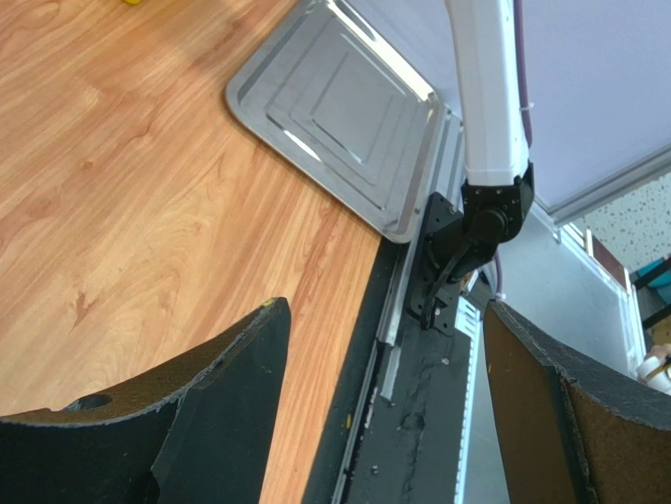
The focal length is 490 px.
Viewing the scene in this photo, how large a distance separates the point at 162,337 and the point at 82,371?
0.055 m

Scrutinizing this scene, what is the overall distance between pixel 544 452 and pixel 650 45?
75.0cm

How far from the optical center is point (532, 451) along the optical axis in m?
0.095

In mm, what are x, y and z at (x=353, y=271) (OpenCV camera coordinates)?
(20, 20, 511)

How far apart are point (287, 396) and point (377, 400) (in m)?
0.094

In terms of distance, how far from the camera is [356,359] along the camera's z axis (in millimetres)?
465

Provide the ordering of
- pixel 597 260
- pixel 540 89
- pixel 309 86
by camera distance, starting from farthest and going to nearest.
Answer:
pixel 597 260 > pixel 540 89 > pixel 309 86

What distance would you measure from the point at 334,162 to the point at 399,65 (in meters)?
0.281

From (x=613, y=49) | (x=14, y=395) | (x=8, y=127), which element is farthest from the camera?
(x=613, y=49)

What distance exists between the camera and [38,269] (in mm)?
339

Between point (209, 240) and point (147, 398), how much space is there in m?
0.356

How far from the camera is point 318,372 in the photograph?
1.421 ft

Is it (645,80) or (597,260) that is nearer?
(645,80)

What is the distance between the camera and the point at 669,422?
0.058m

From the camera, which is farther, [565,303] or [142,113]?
[565,303]

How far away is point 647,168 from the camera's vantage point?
0.742m

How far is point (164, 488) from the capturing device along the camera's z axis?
69 mm

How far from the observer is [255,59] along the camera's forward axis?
0.545 metres

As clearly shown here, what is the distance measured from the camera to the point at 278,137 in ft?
1.700

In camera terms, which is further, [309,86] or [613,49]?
[613,49]

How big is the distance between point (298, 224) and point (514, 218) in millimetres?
218

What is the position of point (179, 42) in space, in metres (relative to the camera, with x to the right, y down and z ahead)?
(-0.151, -0.204, 0.497)

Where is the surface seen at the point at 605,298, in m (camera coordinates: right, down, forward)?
(0.504, 0.087, 0.868)
